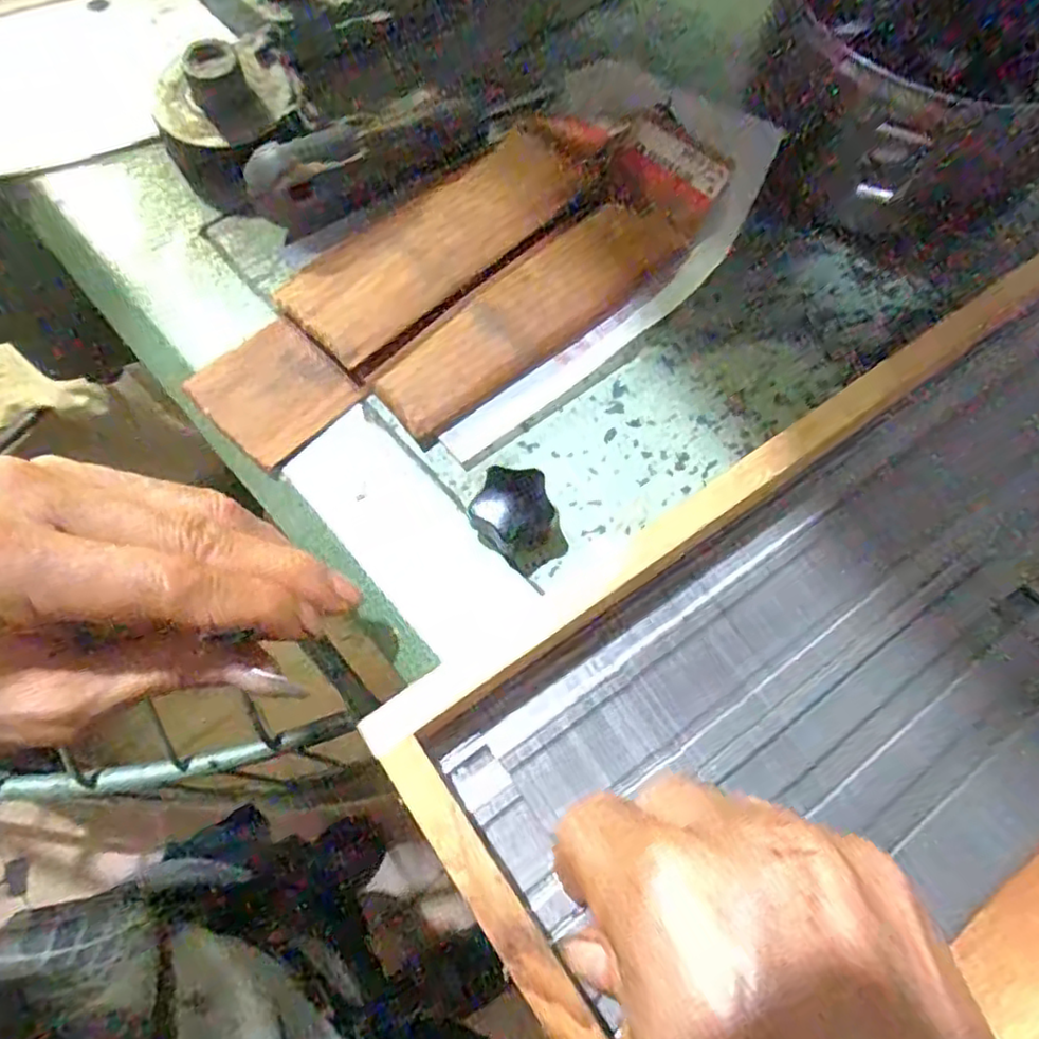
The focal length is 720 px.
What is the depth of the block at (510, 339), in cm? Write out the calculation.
Opposite edges: (391, 412), (663, 218)
Real size: about 13.9 cm
Apparent size = sqrt((663 - 391)^2 + (412 - 218)^2) = 334 px
Distance = focal length * real size / apparent size = 720 * 13.9 / 334 = 30.0 cm
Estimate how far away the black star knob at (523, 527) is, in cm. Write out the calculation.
Opposite edges: (491, 466), (531, 574)
Real size: about 4.2 cm
Apparent size = sqrt((531 - 491)^2 + (574 - 466)^2) = 115 px
Distance = focal length * real size / apparent size = 720 * 4.2 / 115 = 26.3 cm
